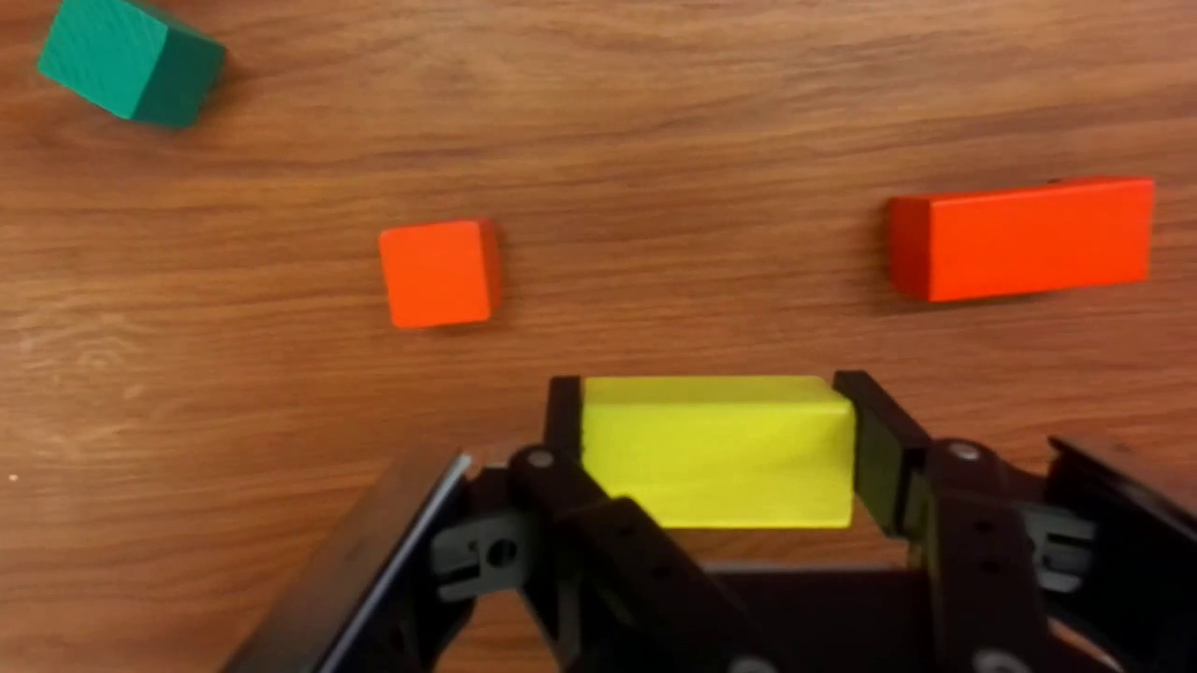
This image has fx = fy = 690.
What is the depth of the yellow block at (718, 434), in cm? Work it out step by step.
Real size ~ 3.4 cm
Opposite edges: (718, 377), (718, 527)
Size in pixels = 527 - 377 = 150 px
Distance = focal length * real size / size in pixels = 690 * 3.4 / 150 = 15.6 cm
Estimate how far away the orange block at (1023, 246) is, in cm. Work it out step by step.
Real size ~ 3.1 cm
Opposite edges: (1018, 189), (1028, 293)
Size in pixels = sqrt((1028 - 1018)**2 + (293 - 189)**2) = 104 px
Distance = focal length * real size / size in pixels = 690 * 3.1 / 104 = 20.6 cm
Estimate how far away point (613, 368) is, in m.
0.244
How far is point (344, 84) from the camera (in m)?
0.225
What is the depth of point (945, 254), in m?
0.199
